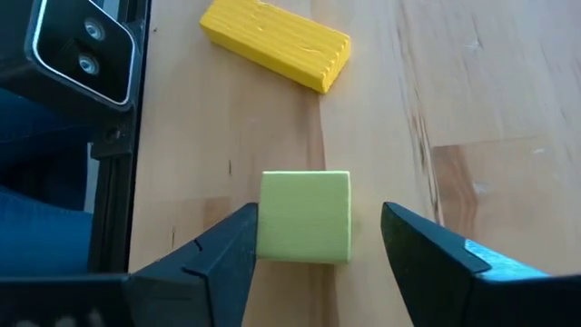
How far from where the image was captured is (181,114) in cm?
14.5

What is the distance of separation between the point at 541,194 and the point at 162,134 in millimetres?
162

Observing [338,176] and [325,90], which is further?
[325,90]

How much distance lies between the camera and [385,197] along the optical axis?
116 millimetres

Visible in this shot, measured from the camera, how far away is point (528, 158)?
109 mm

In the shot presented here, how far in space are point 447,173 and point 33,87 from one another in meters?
0.16

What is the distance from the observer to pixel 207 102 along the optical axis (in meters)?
0.14

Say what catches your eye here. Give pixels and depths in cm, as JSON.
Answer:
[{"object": "bench", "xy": [508, 100], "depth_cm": 11.5}, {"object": "green block", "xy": [304, 216], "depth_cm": 9.5}]

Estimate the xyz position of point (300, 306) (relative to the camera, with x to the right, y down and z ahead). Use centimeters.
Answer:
(0.2, 5.4, 11.3)

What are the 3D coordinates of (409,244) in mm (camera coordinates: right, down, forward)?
(33, 23, 85)

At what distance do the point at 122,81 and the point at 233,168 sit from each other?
70mm

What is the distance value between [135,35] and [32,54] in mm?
68

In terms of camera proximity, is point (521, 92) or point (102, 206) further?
point (102, 206)

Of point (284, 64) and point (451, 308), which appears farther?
point (284, 64)

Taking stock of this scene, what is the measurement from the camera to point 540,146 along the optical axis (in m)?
0.11

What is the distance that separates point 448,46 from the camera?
0.13 metres

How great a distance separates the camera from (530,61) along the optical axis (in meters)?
0.12

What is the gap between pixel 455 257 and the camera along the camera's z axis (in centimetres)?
6.6
